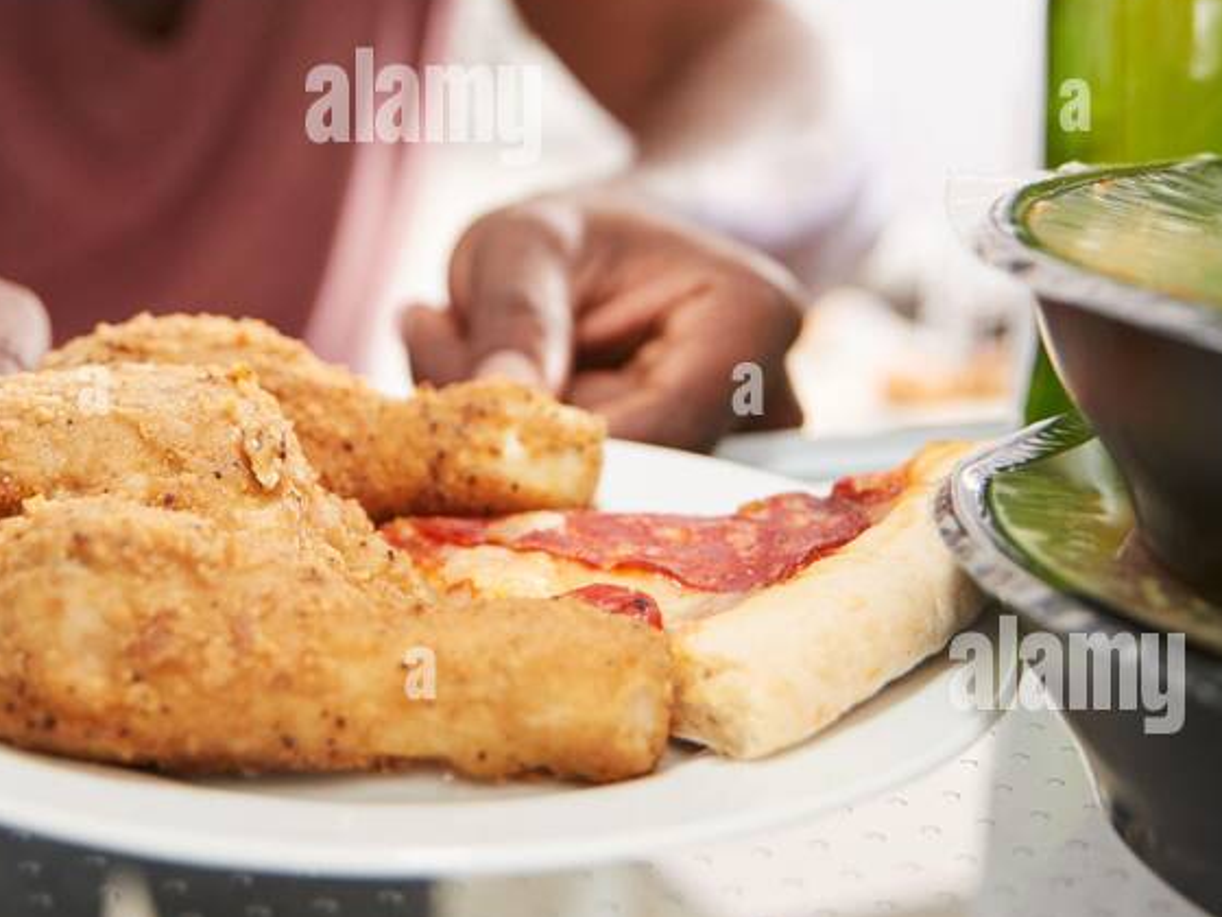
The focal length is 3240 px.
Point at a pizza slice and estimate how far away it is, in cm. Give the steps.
Position in the image: (736, 590)
Opposite edges: (385, 533), (974, 608)
Apparent size = √((974 − 385)² + (608 − 533)²) = 594 px
Physical size ≈ 12.1 cm
Distance = focal length × physical size ÷ apparent size = 3240 × 12.1 ÷ 594 = 66.0 cm
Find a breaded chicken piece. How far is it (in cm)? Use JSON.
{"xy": [278, 658], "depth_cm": 58.9}
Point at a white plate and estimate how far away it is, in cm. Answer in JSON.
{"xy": [337, 817], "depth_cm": 57.6}
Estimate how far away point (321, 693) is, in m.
0.589
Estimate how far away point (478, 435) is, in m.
0.729
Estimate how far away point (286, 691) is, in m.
0.588
